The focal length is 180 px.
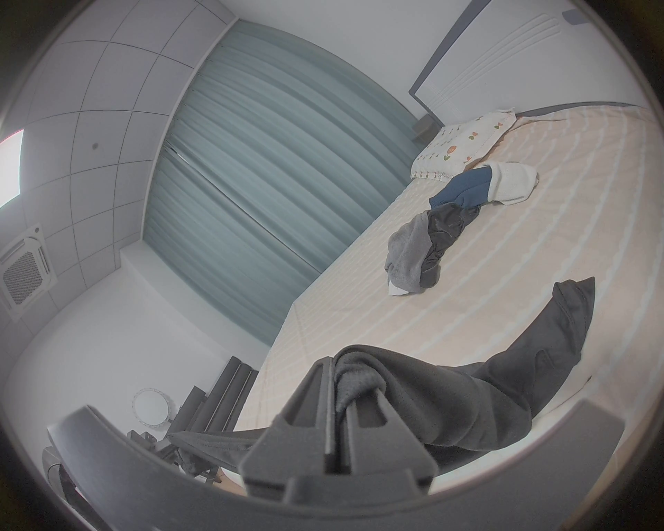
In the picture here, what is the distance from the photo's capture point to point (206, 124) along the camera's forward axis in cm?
130.2

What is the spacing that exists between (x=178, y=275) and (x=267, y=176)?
217.5 cm

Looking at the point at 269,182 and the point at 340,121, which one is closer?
the point at 340,121

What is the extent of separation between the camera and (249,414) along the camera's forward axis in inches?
27.99

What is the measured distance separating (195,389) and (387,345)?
2.50m

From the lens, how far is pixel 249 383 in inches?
81.98

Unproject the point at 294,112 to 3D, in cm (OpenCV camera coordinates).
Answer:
(-32.3, -133.8, 124.3)

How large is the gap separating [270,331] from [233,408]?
1.19 meters

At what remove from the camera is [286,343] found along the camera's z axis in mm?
1044

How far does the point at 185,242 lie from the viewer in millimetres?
1982

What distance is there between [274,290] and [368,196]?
4.921 ft

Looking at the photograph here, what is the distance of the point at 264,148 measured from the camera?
140.6 centimetres

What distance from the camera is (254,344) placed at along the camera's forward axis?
99.27 inches

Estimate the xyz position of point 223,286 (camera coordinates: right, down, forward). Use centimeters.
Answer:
(-148.0, 27.8, 221.9)

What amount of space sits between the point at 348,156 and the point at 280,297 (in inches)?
66.99

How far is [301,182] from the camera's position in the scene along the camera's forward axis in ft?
4.99

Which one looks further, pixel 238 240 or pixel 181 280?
pixel 181 280

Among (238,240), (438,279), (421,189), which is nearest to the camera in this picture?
(438,279)

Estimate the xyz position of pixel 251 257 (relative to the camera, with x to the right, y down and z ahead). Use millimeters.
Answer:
(-908, -99, 1938)

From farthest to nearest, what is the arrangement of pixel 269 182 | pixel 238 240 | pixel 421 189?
pixel 238 240
pixel 269 182
pixel 421 189

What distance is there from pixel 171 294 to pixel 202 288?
0.49 metres

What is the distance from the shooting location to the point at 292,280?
6.574 ft

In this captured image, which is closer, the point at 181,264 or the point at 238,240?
the point at 238,240
